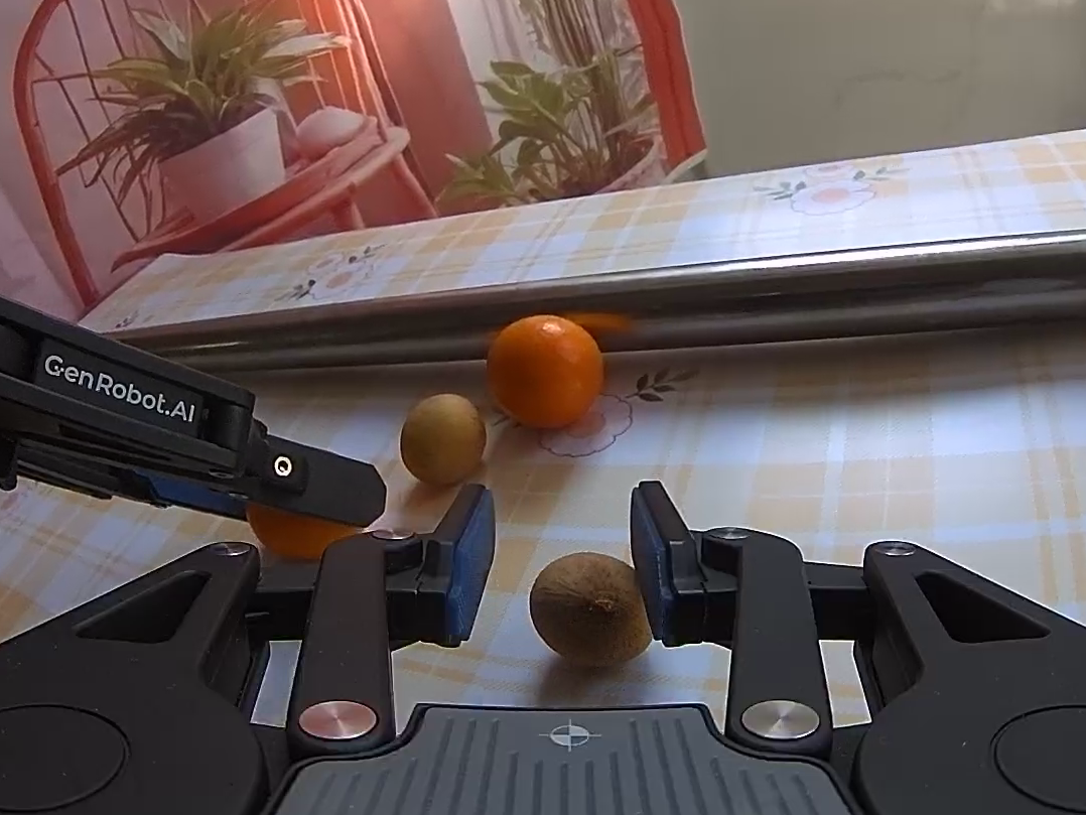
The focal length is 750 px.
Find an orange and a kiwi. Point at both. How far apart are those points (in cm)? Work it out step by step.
Orange: at (547, 372), depth ≈ 22.8 cm
Kiwi: at (586, 607), depth ≈ 13.8 cm
Gap in the image plane ≈ 4.1 cm
Depth gap = 22.8 − 13.8 = 9.0 cm
Straight-line distance = √(gap in the image plane² + depth gap²) = √(4.1² + 9.0²) = 9.9 cm
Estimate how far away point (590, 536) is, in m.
0.20
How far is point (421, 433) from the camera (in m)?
0.23
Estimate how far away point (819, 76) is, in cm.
119.6
